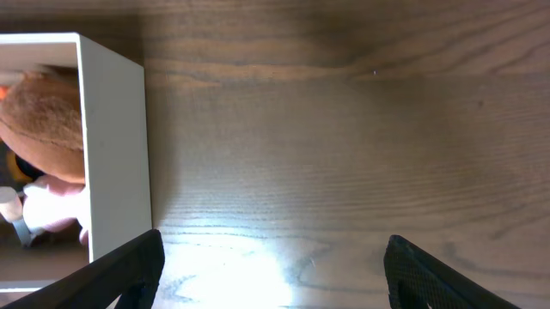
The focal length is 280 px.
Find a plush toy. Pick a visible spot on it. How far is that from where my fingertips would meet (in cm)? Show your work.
Where the fingertips would meet: pixel (271, 255), depth ≈ 9.5 cm
Plush toy: pixel (40, 120), depth ≈ 20.7 cm
Forward = object depth - fingertip depth = 20.7 - 9.5 = 11.2 cm
Right of the fingertips ≈ -17.4 cm
Down from the fingertips ≈ -6.0 cm
Total distance = √(forward² + right² + down²) = √(11.2² + (-17.4)² + (-6.0)²) = 21.5 cm
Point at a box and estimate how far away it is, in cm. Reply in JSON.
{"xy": [33, 267], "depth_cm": 23.8}
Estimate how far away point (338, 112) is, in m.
0.29
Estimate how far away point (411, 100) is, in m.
0.29
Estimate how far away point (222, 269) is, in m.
0.30
